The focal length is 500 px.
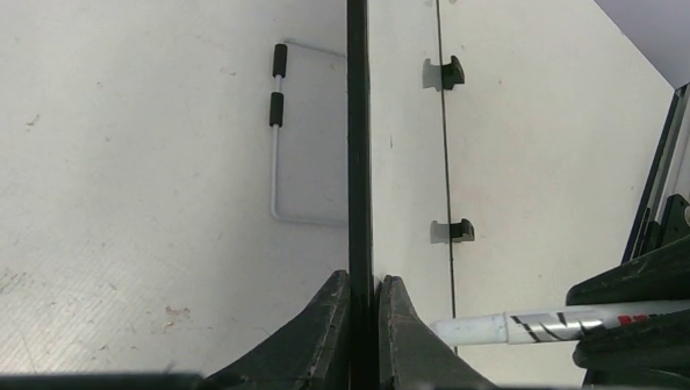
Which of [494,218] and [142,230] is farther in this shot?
[494,218]

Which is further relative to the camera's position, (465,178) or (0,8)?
(465,178)

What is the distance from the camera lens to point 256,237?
0.37m

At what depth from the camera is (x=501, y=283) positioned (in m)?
0.45

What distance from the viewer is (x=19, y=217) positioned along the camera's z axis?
0.32m

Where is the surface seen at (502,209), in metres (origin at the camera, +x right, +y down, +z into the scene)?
(0.153, 0.014, 0.476)

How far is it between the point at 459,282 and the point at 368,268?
324 millimetres

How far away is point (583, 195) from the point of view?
528mm

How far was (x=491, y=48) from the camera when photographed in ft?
1.72

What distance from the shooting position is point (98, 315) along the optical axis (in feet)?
1.05

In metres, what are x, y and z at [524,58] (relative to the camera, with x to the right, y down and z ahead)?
(0.196, -0.149, 0.543)

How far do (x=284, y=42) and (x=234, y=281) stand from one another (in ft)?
0.66

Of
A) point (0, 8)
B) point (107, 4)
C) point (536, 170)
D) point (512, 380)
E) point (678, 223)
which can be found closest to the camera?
point (0, 8)

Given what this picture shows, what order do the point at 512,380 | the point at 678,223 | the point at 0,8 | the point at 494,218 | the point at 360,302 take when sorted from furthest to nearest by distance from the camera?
1. the point at 678,223
2. the point at 494,218
3. the point at 512,380
4. the point at 0,8
5. the point at 360,302

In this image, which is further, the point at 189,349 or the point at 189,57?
the point at 189,57

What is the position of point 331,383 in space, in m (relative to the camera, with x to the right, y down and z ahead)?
(-0.002, 0.031, 0.081)

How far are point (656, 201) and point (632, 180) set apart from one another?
0.143ft

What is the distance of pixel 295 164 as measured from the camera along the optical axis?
1.318 ft

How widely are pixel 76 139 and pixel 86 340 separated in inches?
5.11

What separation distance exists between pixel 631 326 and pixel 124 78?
13.86 inches

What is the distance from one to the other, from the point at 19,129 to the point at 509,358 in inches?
16.22

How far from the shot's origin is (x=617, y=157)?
567 mm

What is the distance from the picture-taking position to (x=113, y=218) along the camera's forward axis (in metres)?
0.34
